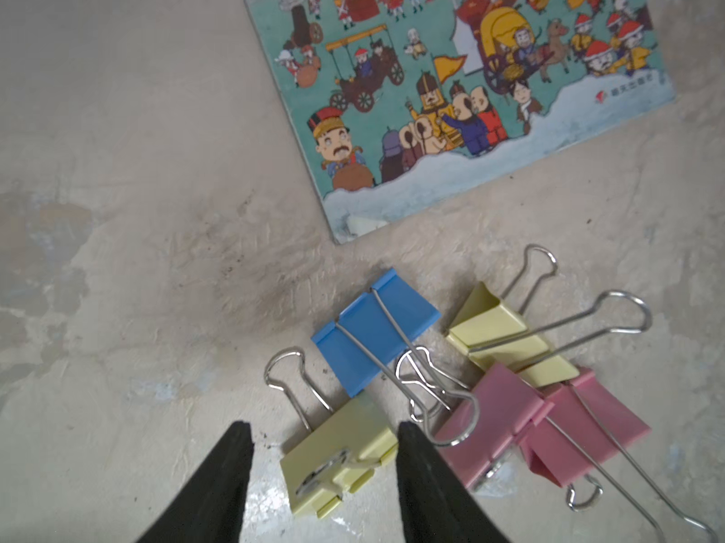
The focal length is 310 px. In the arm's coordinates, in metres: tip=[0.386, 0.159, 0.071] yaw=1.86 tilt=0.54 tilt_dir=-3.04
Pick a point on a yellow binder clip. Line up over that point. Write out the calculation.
Yellow binder clip: pixel (338, 463)
Going straight down, the gripper lands at: (314, 386)
Offset right in the picture ≈ 0.010 m
Offset up in the picture ≈ -0.024 m
Picture right, in the arm's axes = (cos(yaw), sin(yaw)) = (cos(1.86), sin(1.86)) = (-0.285, 0.958)
Picture up, in the arm's axes = (-sin(yaw), cos(yaw)) = (-0.958, -0.285)
Move = offset right × picture right + offset up × picture up = 0.010 × (-0.285, 0.958) + (-0.024) × (-0.958, -0.285) = (0.020, 0.016) m
New position = tip + move = (0.386, 0.159) + (0.020, 0.016) = (0.406, 0.175) m
Distance to move = √(0.020² + 0.016²) = 0.026 m
Lined up already (within 0.02 m)? 0.026 ≥ 0.02, so no
